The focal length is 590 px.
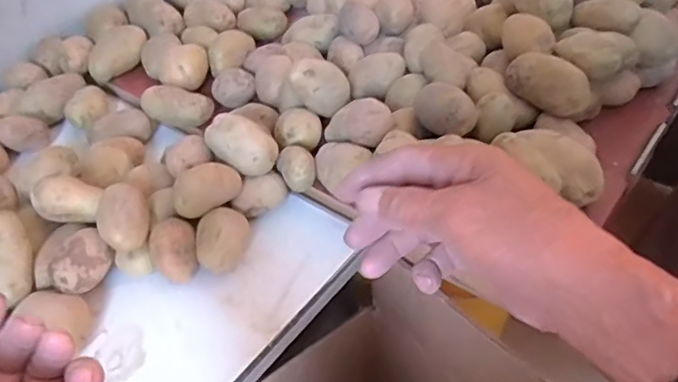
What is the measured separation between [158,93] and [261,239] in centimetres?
25.2

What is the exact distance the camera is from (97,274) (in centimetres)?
54.9

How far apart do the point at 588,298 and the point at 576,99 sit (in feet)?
1.321

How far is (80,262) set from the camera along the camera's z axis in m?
0.538

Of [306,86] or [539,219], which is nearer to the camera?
[539,219]

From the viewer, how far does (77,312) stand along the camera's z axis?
528 millimetres

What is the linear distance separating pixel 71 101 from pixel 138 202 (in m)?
0.270

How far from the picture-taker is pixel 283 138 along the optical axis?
65.8 cm

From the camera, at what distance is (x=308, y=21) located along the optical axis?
2.660ft

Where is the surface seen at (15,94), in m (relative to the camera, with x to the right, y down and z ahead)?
(-0.422, -0.125, 0.769)

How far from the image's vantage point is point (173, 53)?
75.4 cm

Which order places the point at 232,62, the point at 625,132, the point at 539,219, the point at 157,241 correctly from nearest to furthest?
the point at 539,219 < the point at 157,241 < the point at 625,132 < the point at 232,62

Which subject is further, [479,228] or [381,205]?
[381,205]

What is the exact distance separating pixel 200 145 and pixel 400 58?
0.270m

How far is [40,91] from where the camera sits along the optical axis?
0.764 m

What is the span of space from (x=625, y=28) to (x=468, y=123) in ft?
0.760

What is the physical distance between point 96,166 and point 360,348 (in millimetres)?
386

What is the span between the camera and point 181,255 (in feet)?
1.838

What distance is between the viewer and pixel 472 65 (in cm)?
70.8

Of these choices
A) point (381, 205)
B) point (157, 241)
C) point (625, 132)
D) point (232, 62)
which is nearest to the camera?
point (381, 205)

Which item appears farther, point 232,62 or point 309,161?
point 232,62

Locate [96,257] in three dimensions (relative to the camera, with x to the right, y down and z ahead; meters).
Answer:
(-0.227, 0.062, 0.548)

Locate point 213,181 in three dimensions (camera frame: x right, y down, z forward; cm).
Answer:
(-12.2, -0.9, 57.2)
